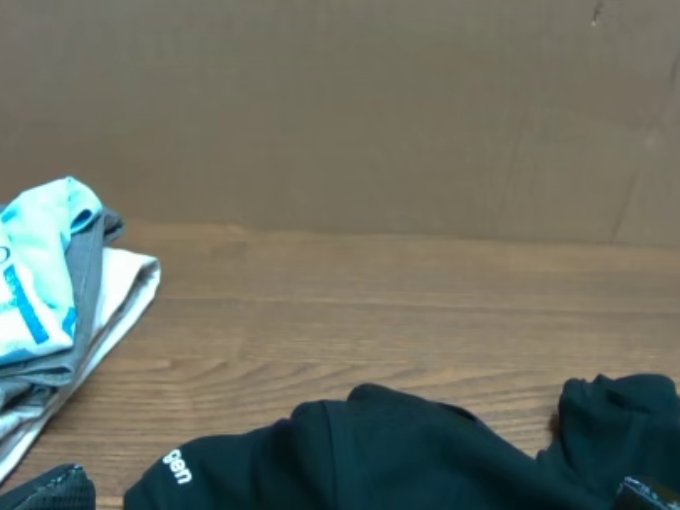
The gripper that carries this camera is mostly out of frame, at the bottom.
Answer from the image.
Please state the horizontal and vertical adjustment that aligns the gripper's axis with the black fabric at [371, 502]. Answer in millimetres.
Right: 7 millimetres / down: 94 millimetres.

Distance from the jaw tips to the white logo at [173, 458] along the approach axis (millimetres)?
Roughly 144 millimetres.

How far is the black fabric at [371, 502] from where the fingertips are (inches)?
Roughly 5.1 inches.

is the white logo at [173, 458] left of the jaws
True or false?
True.

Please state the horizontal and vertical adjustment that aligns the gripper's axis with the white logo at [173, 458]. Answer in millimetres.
Left: 93 millimetres / down: 122 millimetres.

